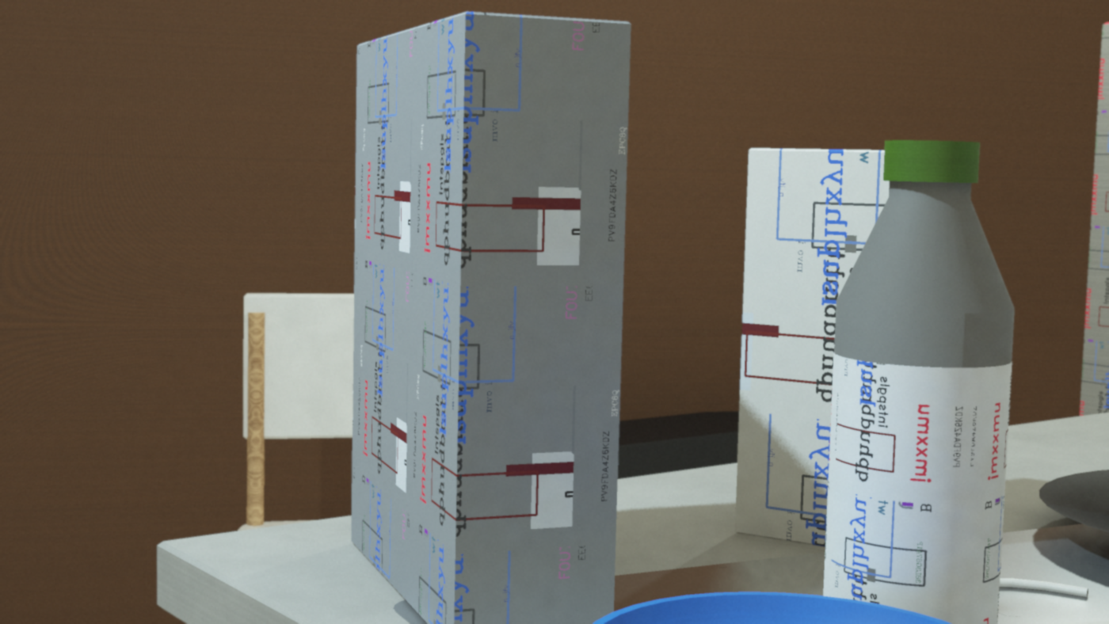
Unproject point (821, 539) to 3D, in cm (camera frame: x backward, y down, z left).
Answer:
(-65.6, 10.0, -11.7)

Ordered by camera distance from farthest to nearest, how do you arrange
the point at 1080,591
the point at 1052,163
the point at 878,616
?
the point at 1052,163, the point at 1080,591, the point at 878,616

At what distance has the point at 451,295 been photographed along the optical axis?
0.498 metres

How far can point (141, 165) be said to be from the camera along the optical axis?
3.098 m

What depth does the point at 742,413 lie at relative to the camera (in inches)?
26.40

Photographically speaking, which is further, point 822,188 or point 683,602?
point 822,188

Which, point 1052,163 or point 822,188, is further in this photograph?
point 1052,163

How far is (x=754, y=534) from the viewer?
0.672 meters

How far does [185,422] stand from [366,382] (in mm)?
2661

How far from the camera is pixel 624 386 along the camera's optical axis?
3387 mm

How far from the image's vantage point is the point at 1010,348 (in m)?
0.478

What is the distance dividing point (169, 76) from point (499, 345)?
2.759 metres

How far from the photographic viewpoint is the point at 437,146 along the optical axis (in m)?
0.511

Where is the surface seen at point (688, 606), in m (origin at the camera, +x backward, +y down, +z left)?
(-0.467, 0.092, -0.042)

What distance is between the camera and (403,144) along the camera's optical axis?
0.554 m

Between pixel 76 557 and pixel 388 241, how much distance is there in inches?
109.87

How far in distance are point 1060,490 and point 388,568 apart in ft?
1.097
